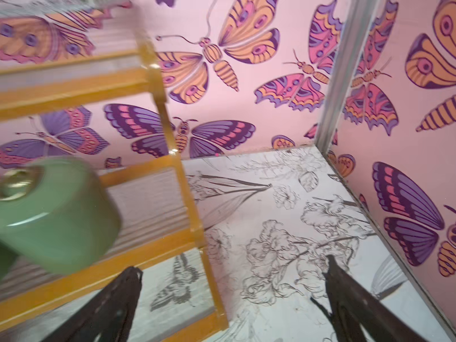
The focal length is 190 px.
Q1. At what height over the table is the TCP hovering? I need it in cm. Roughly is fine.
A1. Approximately 23 cm.

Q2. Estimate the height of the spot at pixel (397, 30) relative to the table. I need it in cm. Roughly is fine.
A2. Approximately 26 cm.

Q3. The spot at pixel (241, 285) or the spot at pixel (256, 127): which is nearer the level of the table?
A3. The spot at pixel (241, 285).

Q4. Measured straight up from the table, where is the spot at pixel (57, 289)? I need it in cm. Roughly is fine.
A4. Approximately 15 cm.

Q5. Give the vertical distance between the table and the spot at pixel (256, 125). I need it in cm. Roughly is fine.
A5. Approximately 6 cm.

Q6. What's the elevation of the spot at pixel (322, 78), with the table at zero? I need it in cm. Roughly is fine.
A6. Approximately 16 cm.

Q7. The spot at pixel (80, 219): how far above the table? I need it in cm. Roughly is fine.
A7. Approximately 21 cm.

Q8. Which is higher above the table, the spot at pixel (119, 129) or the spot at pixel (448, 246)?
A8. The spot at pixel (119, 129).

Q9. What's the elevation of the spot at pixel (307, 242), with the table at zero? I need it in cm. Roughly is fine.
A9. Approximately 0 cm.

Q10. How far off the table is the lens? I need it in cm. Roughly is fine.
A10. Approximately 33 cm.

